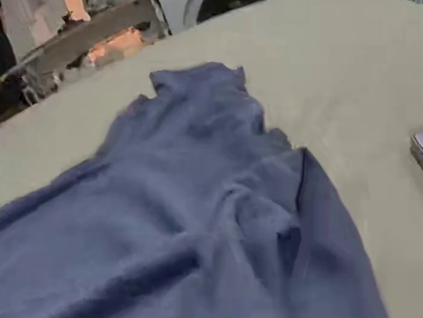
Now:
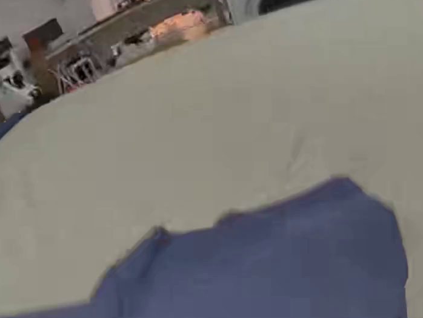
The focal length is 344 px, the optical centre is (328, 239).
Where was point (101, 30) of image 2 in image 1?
[41, 54]
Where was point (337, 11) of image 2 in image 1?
[273, 10]
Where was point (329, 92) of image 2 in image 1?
[268, 77]
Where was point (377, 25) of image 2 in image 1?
[313, 18]
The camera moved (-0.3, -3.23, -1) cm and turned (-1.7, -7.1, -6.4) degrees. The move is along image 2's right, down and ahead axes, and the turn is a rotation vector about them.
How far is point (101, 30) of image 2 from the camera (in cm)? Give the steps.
Match in image 1: (41, 54)
Lens distortion: too large to triangulate
Depth by eye: about 127.1 cm
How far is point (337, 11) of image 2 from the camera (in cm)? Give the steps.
Match in image 1: (273, 10)
Lens distortion: too large to triangulate
Depth by eye: about 68.9 cm
